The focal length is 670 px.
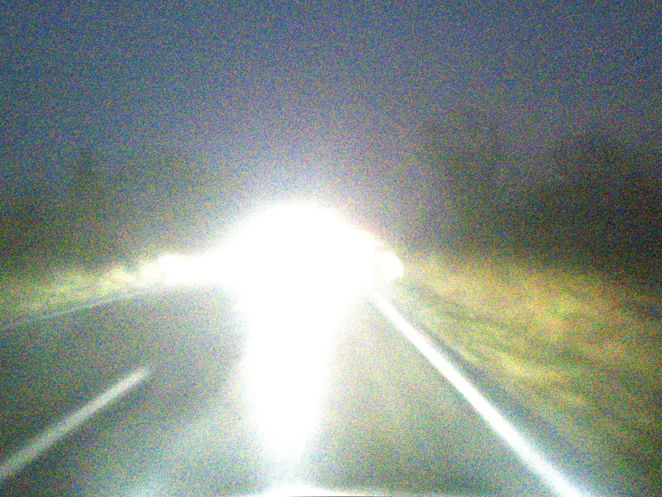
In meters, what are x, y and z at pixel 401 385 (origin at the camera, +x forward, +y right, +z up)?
(7.41, 0.78, -1.45)

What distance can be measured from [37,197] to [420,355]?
1919 cm

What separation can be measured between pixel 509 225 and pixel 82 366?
13.7 metres

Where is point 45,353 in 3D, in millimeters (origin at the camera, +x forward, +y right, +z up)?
(9434, -4004, -1399)

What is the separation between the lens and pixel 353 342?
33.8ft

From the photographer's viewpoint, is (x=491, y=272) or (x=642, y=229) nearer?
(x=642, y=229)

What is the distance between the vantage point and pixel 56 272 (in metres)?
23.2

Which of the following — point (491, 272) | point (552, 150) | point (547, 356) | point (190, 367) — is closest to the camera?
point (190, 367)

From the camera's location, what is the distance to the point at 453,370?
27.6ft

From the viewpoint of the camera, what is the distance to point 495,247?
65.0ft

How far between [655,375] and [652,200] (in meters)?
3.05

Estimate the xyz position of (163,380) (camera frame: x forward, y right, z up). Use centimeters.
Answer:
(749, -187, -141)

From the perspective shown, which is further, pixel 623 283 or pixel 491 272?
pixel 491 272

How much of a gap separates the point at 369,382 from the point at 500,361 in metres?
2.32

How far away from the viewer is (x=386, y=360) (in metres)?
9.06

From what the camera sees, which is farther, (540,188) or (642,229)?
(540,188)

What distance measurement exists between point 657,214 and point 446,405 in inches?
238

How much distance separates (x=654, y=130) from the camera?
10985 millimetres

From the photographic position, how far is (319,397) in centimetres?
677

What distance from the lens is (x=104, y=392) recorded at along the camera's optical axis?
6.92m

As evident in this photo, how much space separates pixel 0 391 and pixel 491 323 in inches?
369

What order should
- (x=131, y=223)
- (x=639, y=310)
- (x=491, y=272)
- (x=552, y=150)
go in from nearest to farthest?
(x=639, y=310) < (x=552, y=150) < (x=491, y=272) < (x=131, y=223)

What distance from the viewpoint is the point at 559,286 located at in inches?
596
